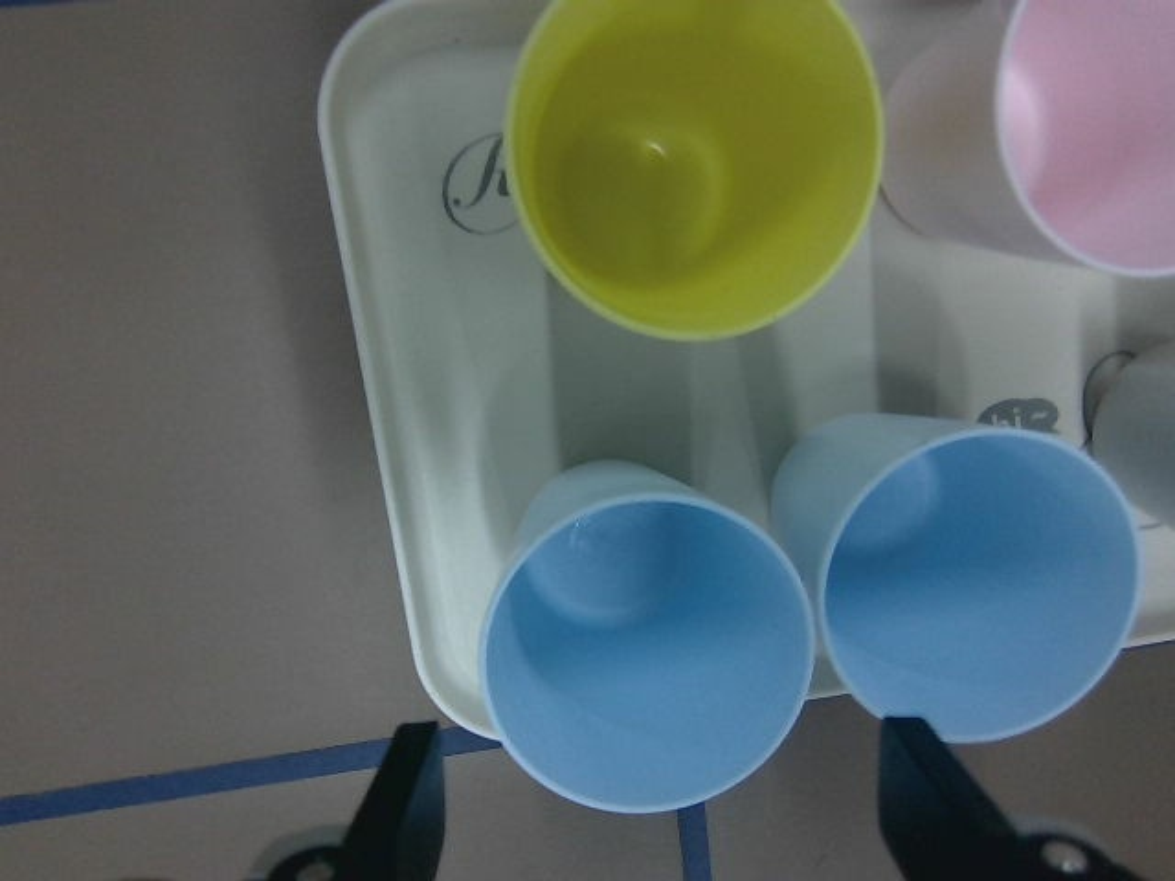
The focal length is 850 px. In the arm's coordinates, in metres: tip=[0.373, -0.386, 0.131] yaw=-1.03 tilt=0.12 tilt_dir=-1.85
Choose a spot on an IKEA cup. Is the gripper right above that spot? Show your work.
IKEA cup: pixel (647, 657)
Going straight down, the gripper lands at: (601, 553)
Error right in the image ≈ 0.011 m
Error up in the image ≈ -0.024 m
Image right, in the arm's axes = (cos(yaw), sin(yaw)) = (cos(-1.03), sin(-1.03)) = (0.515, -0.857)
Image up, in the arm's axes = (-sin(yaw), cos(yaw)) = (0.857, 0.515)
Move = error right × image right + error up × image up = 0.011 × (0.515, -0.857) + (-0.024) × (0.857, 0.515) = (-0.015, -0.022) m
Goal = tip + move = (0.373, -0.386) + (-0.015, -0.022) = (0.358, -0.408) m
Length of the move = √((-0.015)² + (-0.022)²) = 0.027 m
Lined up (within 0.02 m)? 0.027 ≥ 0.02, so no
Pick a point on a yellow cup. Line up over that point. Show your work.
Yellow cup: pixel (694, 156)
Going straight down, the gripper lands at: (601, 553)
Error right in the image ≈ 0.028 m
Error up in the image ≈ 0.121 m
Image right, in the arm's axes = (cos(yaw), sin(yaw)) = (cos(-1.03), sin(-1.03)) = (0.515, -0.857)
Image up, in the arm's axes = (-sin(yaw), cos(yaw)) = (0.857, 0.515)
Move = error right × image right + error up × image up = 0.028 × (0.515, -0.857) + 0.121 × (0.857, 0.515) = (0.118, 0.038) m
Goal = tip + move = (0.373, -0.386) + (0.118, 0.038) = (0.491, -0.348) m
Length of the move = √(0.118² + 0.038²) = 0.124 m
Lined up already (within 0.02 m)? 0.124 ≥ 0.02, so no
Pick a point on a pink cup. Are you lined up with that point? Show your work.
Pink cup: pixel (1091, 131)
Going straight down, the gripper lands at: (601, 553)
Error right in the image ≈ 0.140 m
Error up in the image ≈ 0.126 m
Image right, in the arm's axes = (cos(yaw), sin(yaw)) = (cos(-1.03), sin(-1.03)) = (0.515, -0.857)
Image up, in the arm's axes = (-sin(yaw), cos(yaw)) = (0.857, 0.515)
Move = error right × image right + error up × image up = 0.140 × (0.515, -0.857) + 0.126 × (0.857, 0.515) = (0.180, -0.055) m
Goal = tip + move = (0.373, -0.386) + (0.180, -0.055) = (0.553, -0.441) m
Length of the move = √(0.180² + (-0.055)²) = 0.188 m
Lined up (within 0.02 m)? 0.188 ≥ 0.02, so no
